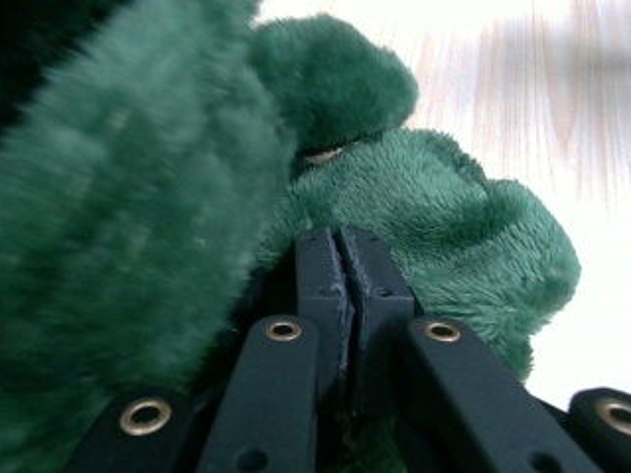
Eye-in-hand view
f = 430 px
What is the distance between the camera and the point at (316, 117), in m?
Around 0.134 m
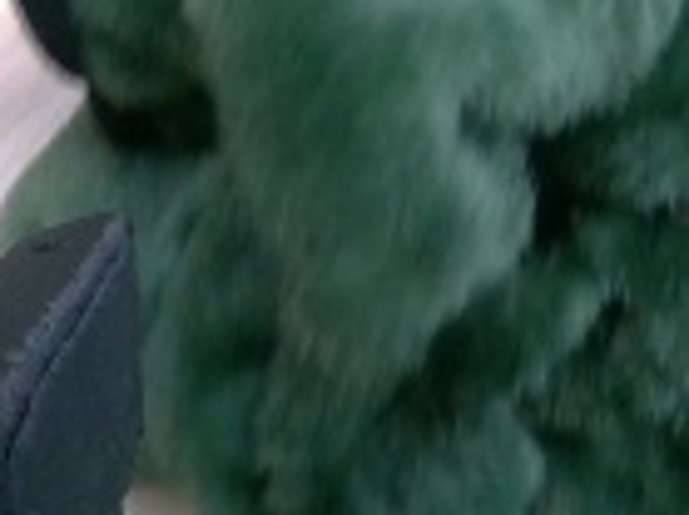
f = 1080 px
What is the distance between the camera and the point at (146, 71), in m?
Around 0.171 m
